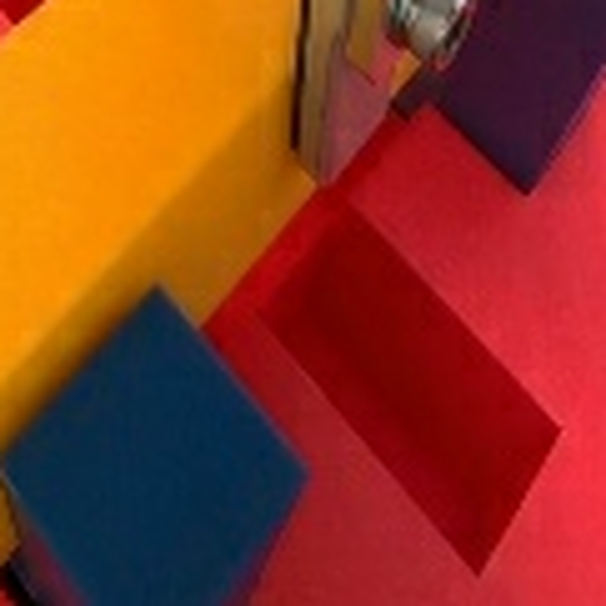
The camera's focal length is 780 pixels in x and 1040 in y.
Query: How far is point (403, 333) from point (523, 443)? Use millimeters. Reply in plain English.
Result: 34 millimetres
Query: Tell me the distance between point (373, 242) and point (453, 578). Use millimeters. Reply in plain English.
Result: Somewhere around 61 millimetres.
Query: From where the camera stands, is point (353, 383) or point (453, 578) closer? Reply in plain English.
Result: The nearer one is point (453, 578).
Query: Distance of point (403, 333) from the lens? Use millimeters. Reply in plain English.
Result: That's 203 millimetres.
